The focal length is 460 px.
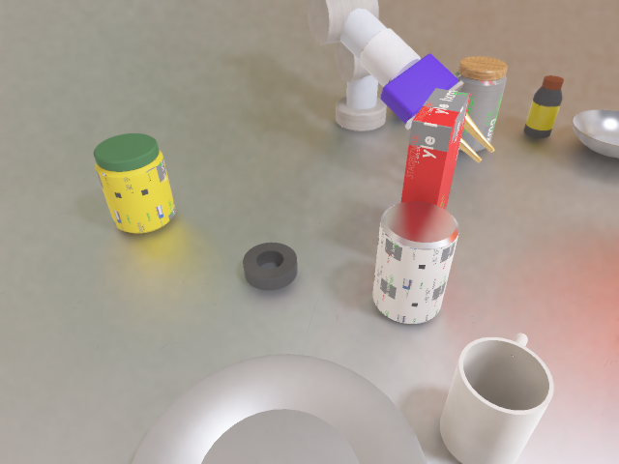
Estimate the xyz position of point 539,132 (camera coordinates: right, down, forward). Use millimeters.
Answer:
(397, -171, 799)

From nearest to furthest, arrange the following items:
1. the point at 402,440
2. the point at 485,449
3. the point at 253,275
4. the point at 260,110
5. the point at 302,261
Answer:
the point at 485,449 < the point at 402,440 < the point at 253,275 < the point at 302,261 < the point at 260,110

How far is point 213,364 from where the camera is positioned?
44.6 centimetres

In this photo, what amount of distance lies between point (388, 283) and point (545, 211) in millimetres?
315

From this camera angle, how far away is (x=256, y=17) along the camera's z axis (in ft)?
4.802

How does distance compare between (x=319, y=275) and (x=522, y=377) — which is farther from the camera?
(x=319, y=275)

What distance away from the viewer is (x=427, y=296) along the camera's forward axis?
455 mm

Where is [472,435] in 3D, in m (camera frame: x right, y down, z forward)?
(0.121, 0.152, 0.344)

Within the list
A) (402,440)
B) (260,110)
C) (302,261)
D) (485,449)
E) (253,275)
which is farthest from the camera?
(260,110)

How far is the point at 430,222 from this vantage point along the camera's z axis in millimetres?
438

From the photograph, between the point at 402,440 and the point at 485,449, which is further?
the point at 402,440

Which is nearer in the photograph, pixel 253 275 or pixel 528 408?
pixel 528 408

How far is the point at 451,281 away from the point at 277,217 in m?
0.242

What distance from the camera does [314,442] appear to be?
381 mm

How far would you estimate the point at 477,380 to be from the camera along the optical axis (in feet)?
1.289

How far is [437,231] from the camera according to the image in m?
0.428

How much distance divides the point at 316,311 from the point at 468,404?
20.1cm

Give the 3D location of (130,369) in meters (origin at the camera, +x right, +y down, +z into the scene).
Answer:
(-0.172, 0.132, 0.443)

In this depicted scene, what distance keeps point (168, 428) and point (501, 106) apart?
2.730 feet

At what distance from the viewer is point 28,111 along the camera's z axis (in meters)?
0.917

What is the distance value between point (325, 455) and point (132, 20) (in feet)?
4.873

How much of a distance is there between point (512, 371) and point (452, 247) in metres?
0.117

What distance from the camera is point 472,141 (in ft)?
2.465
